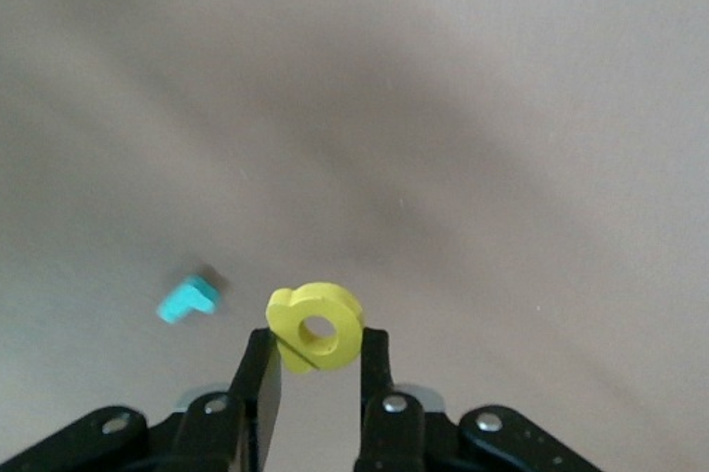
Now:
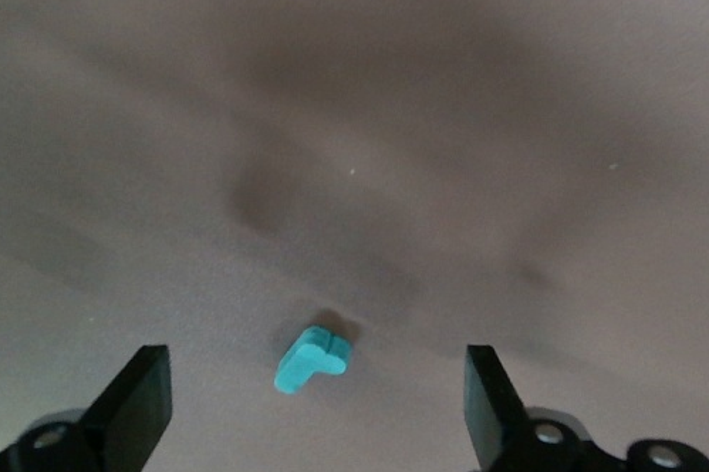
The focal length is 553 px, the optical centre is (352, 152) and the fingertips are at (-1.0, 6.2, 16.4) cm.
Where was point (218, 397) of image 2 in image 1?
[112, 317]
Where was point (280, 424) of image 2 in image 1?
[155, 346]
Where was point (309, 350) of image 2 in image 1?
[188, 291]
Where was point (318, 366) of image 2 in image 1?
[194, 304]
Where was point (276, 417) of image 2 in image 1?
[153, 340]
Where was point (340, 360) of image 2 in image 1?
[210, 302]
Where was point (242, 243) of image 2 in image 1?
[161, 206]
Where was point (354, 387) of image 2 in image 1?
[215, 324]
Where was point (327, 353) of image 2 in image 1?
[202, 295]
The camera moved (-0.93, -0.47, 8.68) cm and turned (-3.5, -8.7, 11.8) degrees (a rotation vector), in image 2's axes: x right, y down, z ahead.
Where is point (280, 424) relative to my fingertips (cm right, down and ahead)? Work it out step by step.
Same point in image 1: (155, 346)
Lens distortion: small
With the camera's turn undone = (155, 346) rotated by (3.5, 8.7, -11.8) degrees = (285, 329)
Disparity in y = 329 - 424 = -95 px
Pixels from centre = 329 - 152 = 177 px
Depth = (focal length * move down - pixels from centre * move ahead) / disparity = (553 * (-0.47) - 177 * 8.68) / (-95) = (-259.91 - 1536.36) / (-95) = -1796.27 / (-95) = 18.9 cm
Right of the camera = (x - centre x) * depth / focal length = (280 - 352) * 18.9 / 553 = -2.5 cm
Down from the camera = (y - centre y) * depth / focal length = (424 - 152) * 18.9 / 553 = 9.3 cm
Offset = (right, down, depth) - fingertips = (-2.5, 9.3, 18.9) - (-1.0, 6.2, 16.4) = (-1.5, 3.1, 2.5) cm
Between the fingers? no
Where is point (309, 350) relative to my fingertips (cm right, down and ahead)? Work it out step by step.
Same point in image 1: (188, 291)
Lens distortion: small
With the camera's turn undone = (188, 291) rotated by (3.5, 8.7, -11.8) degrees = (304, 273)
Disparity in y = 273 - 350 = -77 px
Pixels from centre = 273 - 152 = 121 px
Depth = (focal length * move down - pixels from centre * move ahead) / disparity = (553 * (-0.47) - 121 * 8.68) / (-77) = (-259.91 - 1050.28) / (-77) = -1310.19 / (-77) = 17.0 cm
Right of the camera = (x - centre x) * depth / focal length = (309 - 352) * 17.0 / 553 = -1.3 cm
Down from the camera = (y - centre y) * depth / focal length = (350 - 152) * 17.0 / 553 = 6.1 cm
Offset = (right, down, depth) - fingertips = (-1.3, 6.1, 17.0) - (-1.0, 6.2, 16.4) = (-0.3, -0.1, 0.6) cm
Between the fingers? maybe
